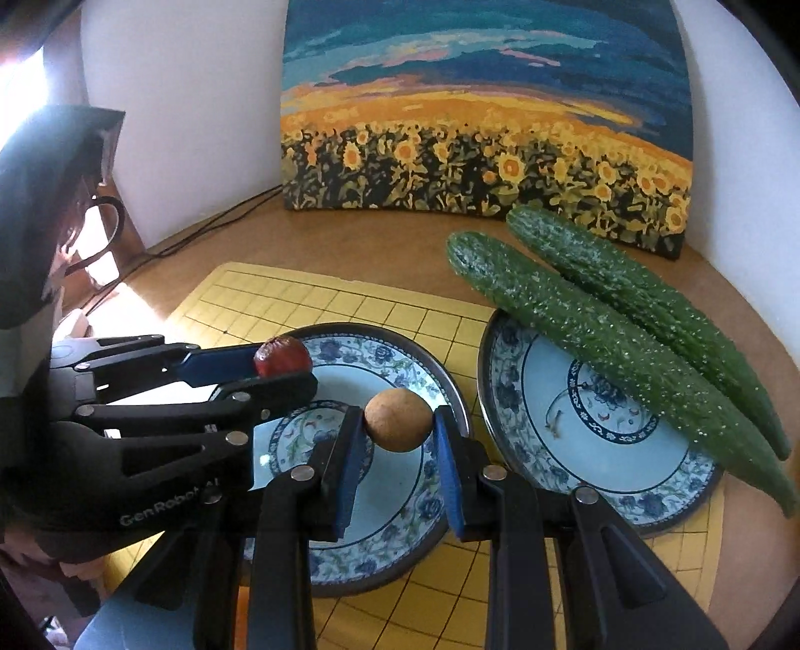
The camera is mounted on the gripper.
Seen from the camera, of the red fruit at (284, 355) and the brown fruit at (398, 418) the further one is the red fruit.
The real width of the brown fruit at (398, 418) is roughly 2.4 centimeters.
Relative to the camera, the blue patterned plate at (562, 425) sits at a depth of 13.7 centimeters.
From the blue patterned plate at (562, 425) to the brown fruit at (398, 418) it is 9.1 centimeters.
